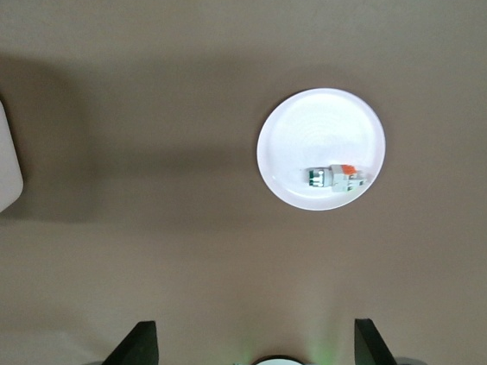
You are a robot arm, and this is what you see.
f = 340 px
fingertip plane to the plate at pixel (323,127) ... 33 centimeters
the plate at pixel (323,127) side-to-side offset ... right by 8 centimeters
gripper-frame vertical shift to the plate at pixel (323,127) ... up by 13 centimeters
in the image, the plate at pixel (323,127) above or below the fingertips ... above
